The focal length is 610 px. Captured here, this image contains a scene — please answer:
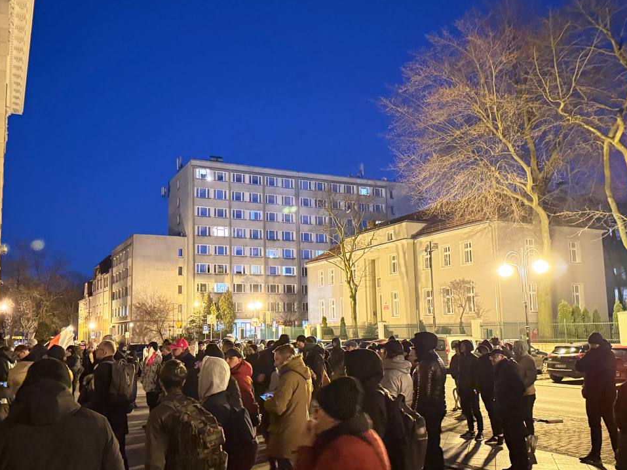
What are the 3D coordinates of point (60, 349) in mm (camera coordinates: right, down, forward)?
(-3172, 1443, 7461)

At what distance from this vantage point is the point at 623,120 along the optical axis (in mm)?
30066

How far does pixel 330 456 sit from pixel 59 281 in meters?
79.6

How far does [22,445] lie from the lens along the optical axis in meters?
2.96

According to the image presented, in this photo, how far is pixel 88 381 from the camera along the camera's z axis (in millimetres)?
10999

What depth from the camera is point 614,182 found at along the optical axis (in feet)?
113

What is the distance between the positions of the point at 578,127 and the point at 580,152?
1220 mm

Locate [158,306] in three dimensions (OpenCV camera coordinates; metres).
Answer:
(-19.59, 9.01, 76.24)

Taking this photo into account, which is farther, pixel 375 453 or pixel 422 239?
pixel 422 239

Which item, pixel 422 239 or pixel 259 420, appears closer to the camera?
pixel 259 420

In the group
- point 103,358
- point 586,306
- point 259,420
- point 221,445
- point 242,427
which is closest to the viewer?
point 221,445

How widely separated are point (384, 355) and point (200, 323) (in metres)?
67.4

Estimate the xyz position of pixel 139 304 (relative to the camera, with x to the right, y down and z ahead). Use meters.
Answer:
(-21.98, 8.81, 75.78)

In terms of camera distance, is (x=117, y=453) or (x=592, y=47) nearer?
(x=117, y=453)

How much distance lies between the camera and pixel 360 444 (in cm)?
325

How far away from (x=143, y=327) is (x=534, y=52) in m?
57.8

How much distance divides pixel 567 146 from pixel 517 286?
1613cm

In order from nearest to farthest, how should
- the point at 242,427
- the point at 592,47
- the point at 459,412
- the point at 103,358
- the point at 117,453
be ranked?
the point at 117,453
the point at 242,427
the point at 103,358
the point at 459,412
the point at 592,47

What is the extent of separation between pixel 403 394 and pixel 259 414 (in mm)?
5371

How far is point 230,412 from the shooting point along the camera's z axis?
206 inches

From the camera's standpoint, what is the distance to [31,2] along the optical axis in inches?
1146

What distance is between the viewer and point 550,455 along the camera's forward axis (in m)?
10.3

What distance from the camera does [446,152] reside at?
3183 cm
